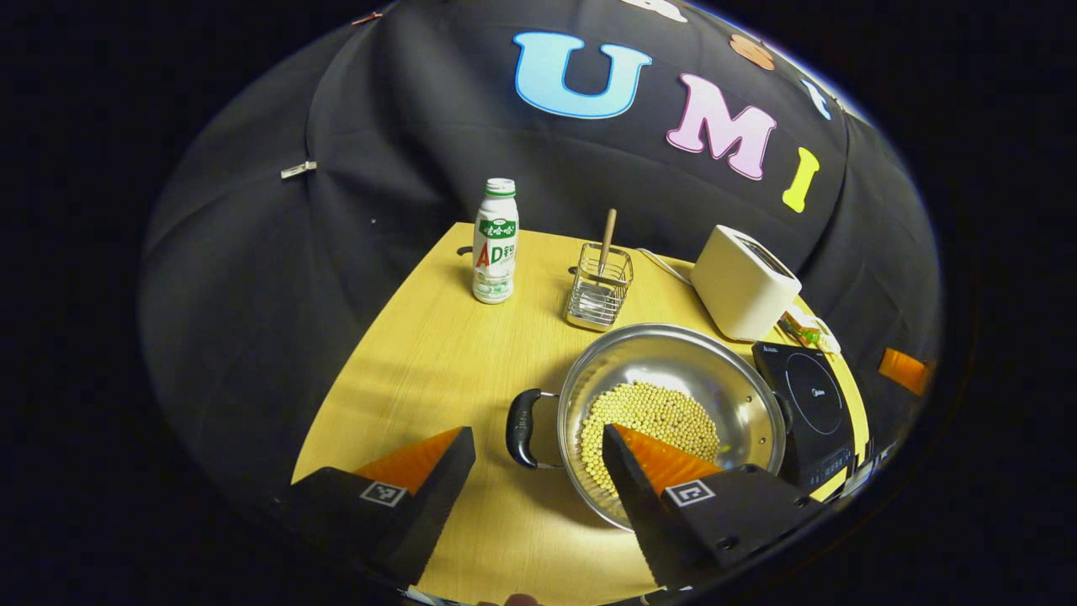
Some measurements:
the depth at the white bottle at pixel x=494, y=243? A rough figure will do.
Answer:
343mm
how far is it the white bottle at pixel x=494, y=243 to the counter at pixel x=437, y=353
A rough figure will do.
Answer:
177mm
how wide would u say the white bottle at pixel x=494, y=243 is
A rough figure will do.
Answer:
57mm
